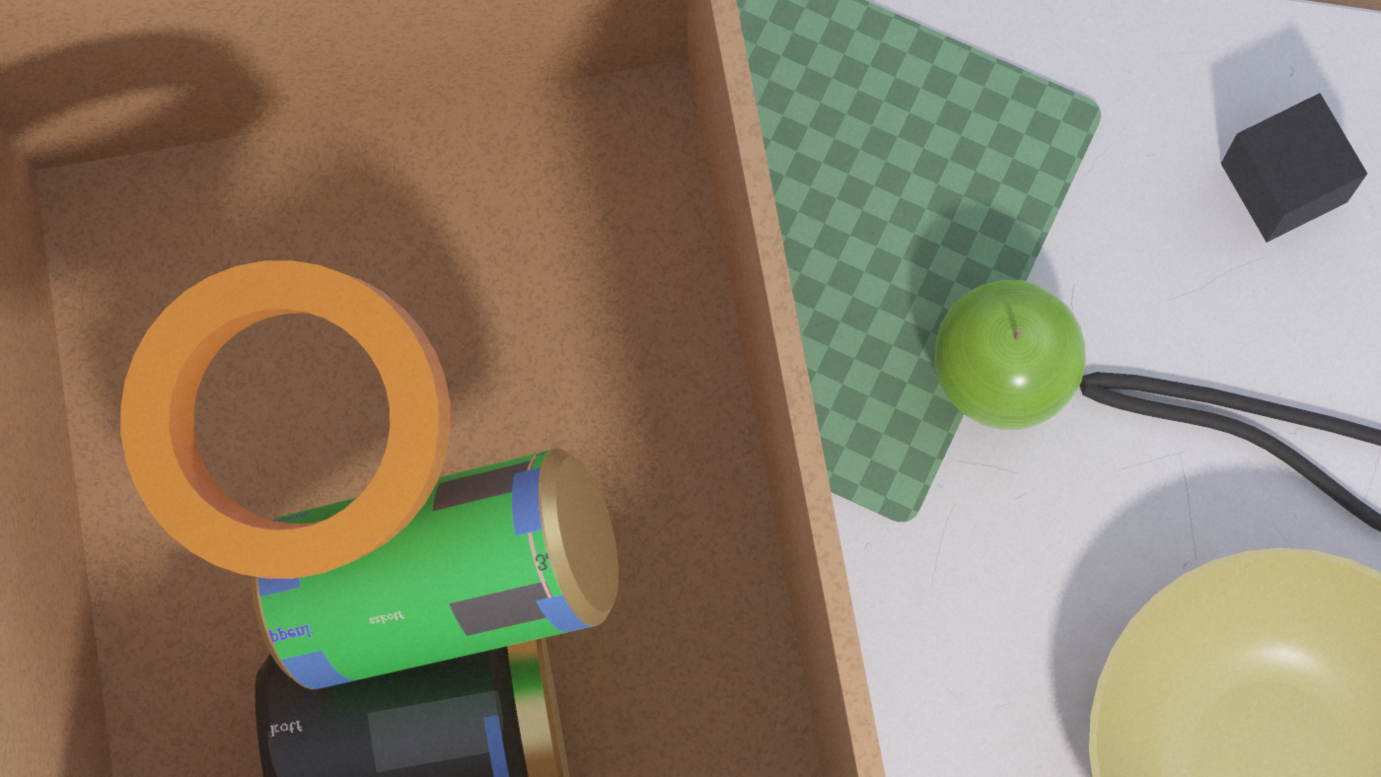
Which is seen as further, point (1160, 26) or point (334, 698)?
point (1160, 26)

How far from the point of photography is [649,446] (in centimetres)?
118.9

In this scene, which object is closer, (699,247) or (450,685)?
(450,685)

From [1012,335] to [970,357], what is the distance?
19mm

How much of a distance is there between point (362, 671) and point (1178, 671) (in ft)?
1.100

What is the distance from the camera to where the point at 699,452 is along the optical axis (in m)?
1.188

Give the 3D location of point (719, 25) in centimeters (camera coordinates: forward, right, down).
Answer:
(100.2, 1.0, -12.7)

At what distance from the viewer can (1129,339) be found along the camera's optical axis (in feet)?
3.948

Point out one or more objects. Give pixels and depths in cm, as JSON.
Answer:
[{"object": "can", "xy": [452, 576], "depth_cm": 102.0}]

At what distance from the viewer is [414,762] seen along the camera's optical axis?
3.517 feet

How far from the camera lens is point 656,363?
3.928ft

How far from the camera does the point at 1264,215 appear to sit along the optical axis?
3.932ft

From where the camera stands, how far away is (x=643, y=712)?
3.814 feet

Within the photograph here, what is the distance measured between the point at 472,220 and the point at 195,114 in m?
0.123

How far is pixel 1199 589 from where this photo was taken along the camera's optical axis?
44.83 inches

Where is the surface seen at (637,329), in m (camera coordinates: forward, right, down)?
(1.201, -0.022, -0.025)

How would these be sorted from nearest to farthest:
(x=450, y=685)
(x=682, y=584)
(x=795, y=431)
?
(x=795, y=431) → (x=450, y=685) → (x=682, y=584)

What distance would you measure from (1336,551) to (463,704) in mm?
371
